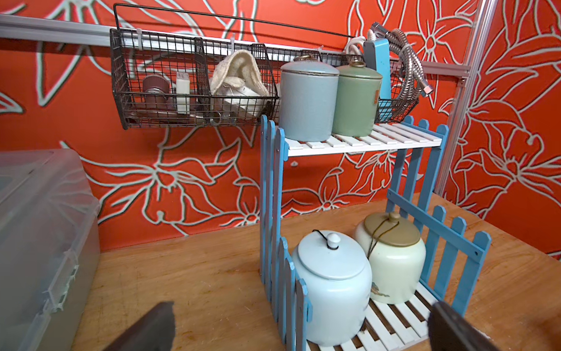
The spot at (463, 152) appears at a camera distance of 83.9 centimeters.
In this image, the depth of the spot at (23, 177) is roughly 34.5 centimeters.
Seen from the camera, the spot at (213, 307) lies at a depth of 44.3 centimeters.
